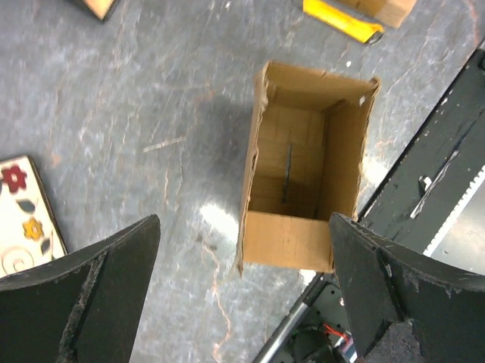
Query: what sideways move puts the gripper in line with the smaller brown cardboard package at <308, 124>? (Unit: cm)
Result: 9.7 cm to the right
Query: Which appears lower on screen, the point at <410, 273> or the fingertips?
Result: the point at <410, 273>
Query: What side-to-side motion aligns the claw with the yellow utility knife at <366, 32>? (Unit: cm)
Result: 18.1 cm to the right
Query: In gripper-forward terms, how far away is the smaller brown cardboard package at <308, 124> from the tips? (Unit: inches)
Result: 11.0 in
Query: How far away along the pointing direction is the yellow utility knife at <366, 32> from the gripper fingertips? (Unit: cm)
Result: 37.3 cm
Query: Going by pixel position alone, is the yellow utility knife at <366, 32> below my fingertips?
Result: no
